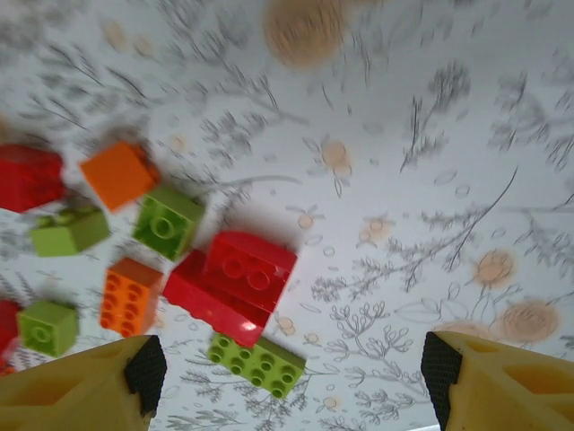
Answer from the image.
Is the distance from the camera to the flat green brick at (x=257, y=364) greater than the distance to point (x=469, y=67)? Yes or no?
Answer: yes
Please report the distance between the lens and point (x=89, y=326). (in m) A rough figure will do. Leave out the unit.
Answer: 0.27
What is the distance between point (x=326, y=290) and the flat green brick at (x=257, y=364), measured point to point? (in m) A rough figure will do. Leave out the unit.
Answer: 0.07
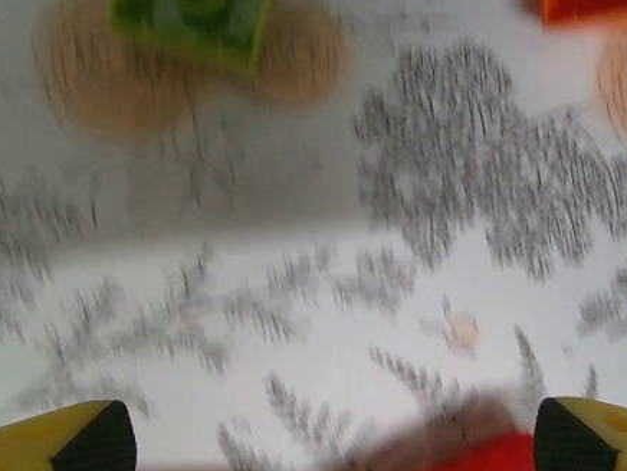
Please report the distance between the lens and point (x=370, y=84). (in m) A rough figure will do. Leave out the unit.
Answer: 0.15
What is the distance between point (x=370, y=84) and point (x=265, y=94), measured point to point? (in m) A rough figure will do. Leave out the unit.
Answer: 0.03
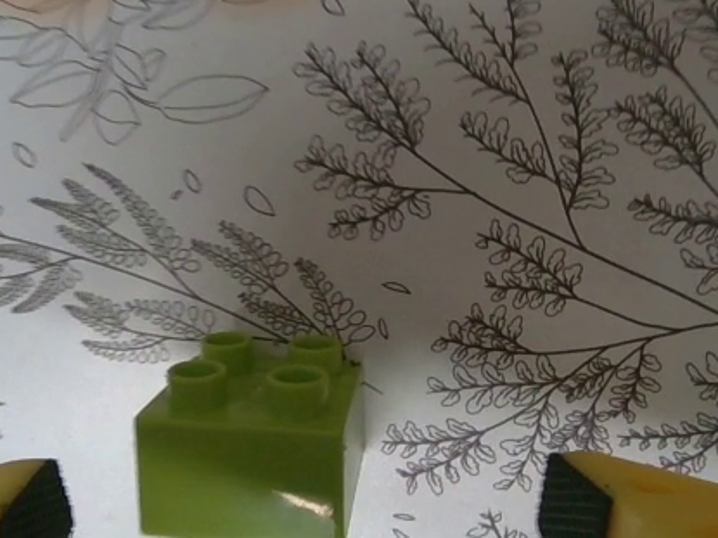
Please report the distance between the lens and the light green lego at (x=248, y=455). (in m) A rough figure will do. Leave out the unit.
Answer: 0.10
What is the distance between the light green lego at (x=248, y=455) and point (x=258, y=327), measured point to point? (in m) A rough figure will do. Leave out the unit.
Answer: 0.03
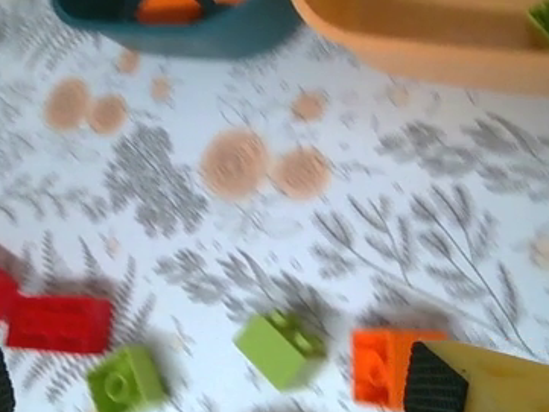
Please report the distance between the lens and point (x=190, y=209). (in m) A rough figure will do. Leave out the unit.
Answer: 0.35
What is the distance between point (x=542, y=227) and point (x=225, y=82), measured point to point? (in m) A rough figure will do. Leave out the unit.
Answer: 0.19
